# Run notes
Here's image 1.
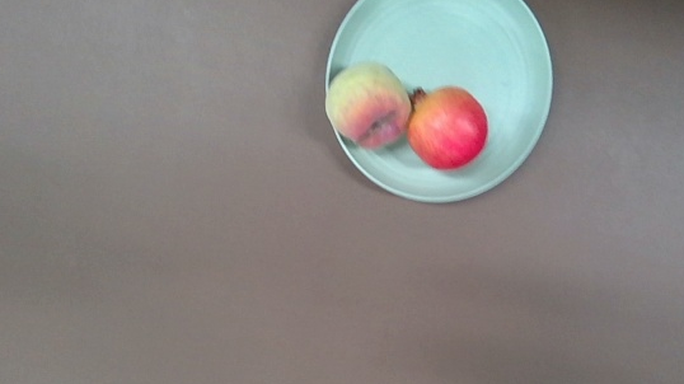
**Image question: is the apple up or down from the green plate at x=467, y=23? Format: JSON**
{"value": "down"}

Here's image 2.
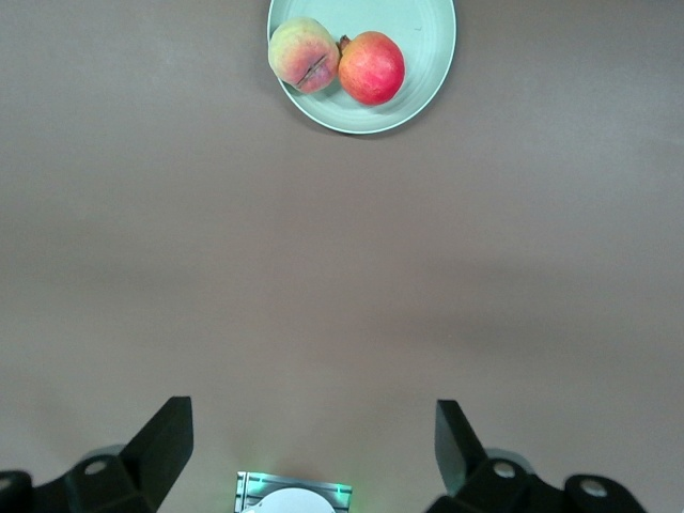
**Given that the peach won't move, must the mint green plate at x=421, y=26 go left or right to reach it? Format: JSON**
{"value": "left"}

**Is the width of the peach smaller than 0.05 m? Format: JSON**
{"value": false}

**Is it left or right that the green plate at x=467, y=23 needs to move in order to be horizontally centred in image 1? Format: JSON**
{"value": "left"}

